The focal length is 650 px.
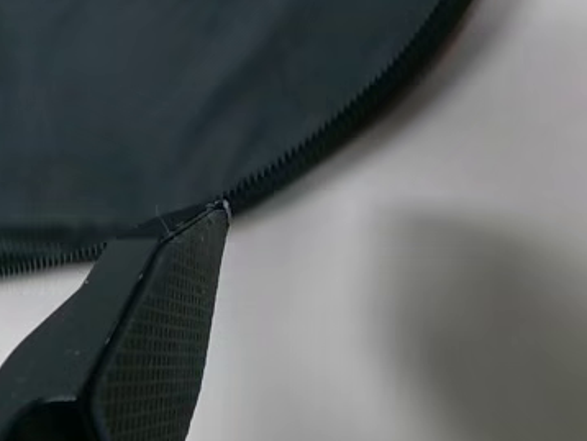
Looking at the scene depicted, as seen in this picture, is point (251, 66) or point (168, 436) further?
point (251, 66)

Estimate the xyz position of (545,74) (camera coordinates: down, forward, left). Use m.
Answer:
(-0.028, 0.120, -0.049)

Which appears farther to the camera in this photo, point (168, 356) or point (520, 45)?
point (520, 45)

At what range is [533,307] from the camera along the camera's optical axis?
0.348 ft

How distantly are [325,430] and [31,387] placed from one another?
6.2cm

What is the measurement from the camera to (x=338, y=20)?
142 millimetres

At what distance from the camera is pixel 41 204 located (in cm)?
17.3

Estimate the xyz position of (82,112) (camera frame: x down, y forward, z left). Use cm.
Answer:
(-2.9, 17.9, 5.6)

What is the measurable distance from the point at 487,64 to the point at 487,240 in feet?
0.122

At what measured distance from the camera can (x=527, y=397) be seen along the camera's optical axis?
10.1 centimetres

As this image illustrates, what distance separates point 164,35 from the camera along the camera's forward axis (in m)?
0.173

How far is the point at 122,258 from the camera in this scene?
0.080m

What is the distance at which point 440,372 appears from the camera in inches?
4.32

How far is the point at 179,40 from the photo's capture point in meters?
0.169

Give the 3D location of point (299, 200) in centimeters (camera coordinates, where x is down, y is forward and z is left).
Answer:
(-0.4, 13.5, -0.1)

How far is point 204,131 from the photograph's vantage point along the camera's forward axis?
15.1 cm

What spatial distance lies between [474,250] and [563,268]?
0.016 metres

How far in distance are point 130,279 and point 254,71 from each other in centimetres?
8.4

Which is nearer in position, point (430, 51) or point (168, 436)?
point (168, 436)

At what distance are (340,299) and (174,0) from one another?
3.97 inches

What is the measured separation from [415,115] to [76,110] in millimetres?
98
